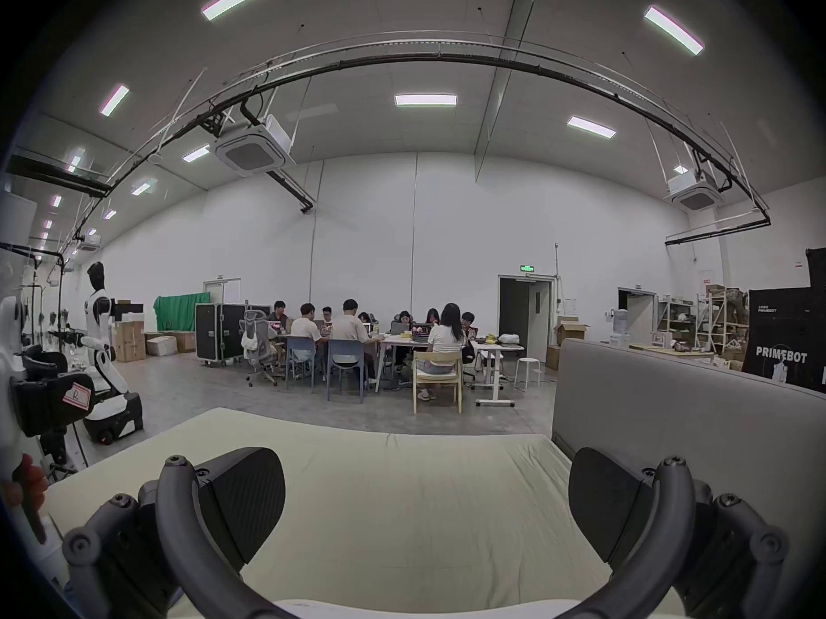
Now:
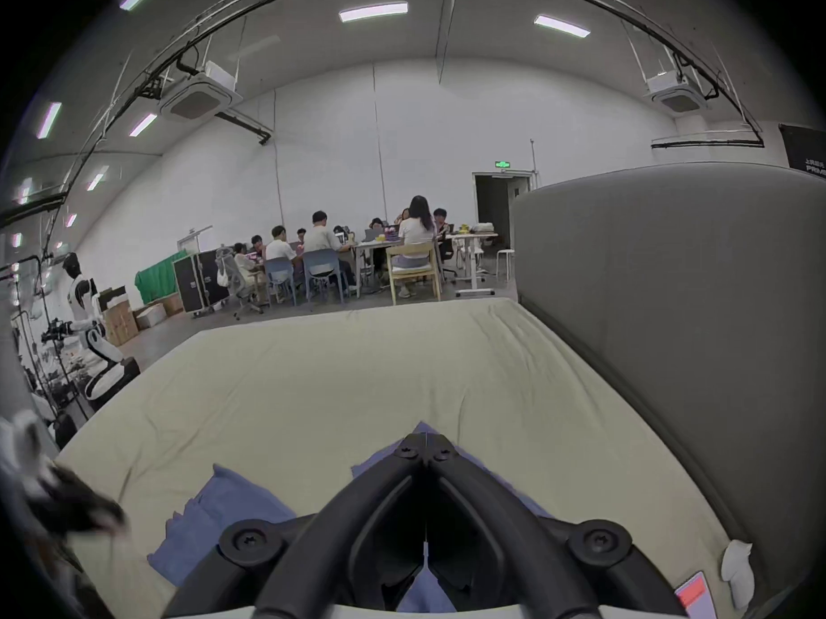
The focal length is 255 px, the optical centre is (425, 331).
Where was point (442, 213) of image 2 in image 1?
[470, 317]
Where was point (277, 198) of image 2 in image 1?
[309, 270]
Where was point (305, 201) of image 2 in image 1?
[336, 280]
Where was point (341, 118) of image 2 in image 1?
[381, 203]
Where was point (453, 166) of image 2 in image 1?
[479, 266]
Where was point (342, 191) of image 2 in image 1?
[372, 277]
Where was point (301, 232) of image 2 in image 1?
[326, 310]
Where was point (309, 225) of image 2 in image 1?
[338, 309]
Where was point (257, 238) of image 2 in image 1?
[280, 304]
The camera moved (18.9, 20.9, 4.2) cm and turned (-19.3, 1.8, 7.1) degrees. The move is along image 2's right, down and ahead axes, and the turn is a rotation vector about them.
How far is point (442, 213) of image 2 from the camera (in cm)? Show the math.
Match in image 1: (470, 317)
Lens distortion: too large to triangulate
Estimated depth ≈ 368.9 cm
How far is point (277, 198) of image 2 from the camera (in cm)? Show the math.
Match in image 1: (309, 270)
Lens distortion: too large to triangulate
Estimated depth ≈ 488.8 cm
